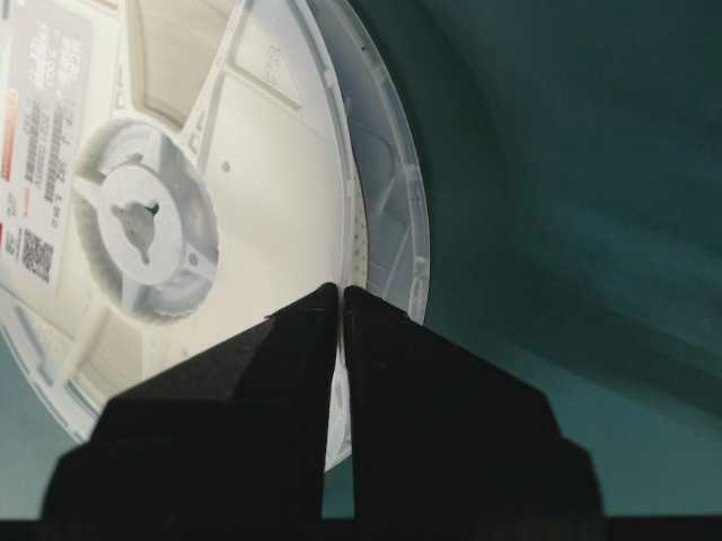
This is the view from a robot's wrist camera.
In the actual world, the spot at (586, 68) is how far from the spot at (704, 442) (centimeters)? The actual distance between the spot at (586, 68) and the spot at (704, 442) is close to 7.8 centimeters.
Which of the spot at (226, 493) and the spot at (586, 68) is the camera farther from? Measured from the camera, the farther of the spot at (226, 493) and the spot at (586, 68) is the spot at (586, 68).
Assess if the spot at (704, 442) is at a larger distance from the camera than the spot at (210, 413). yes
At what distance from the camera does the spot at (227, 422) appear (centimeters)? The spot at (227, 422) is at a depth of 8.4 centimeters.
